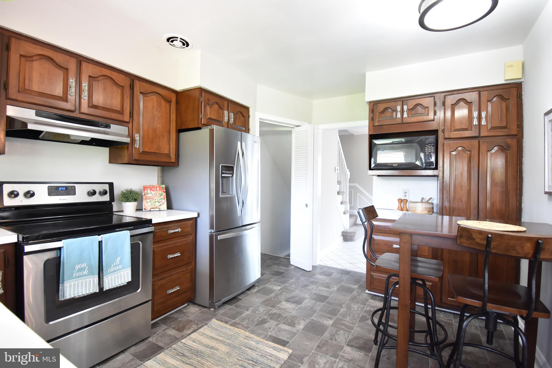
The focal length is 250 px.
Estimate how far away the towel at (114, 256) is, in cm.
169.2
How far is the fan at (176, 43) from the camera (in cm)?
217.1
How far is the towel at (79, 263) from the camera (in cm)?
152.2
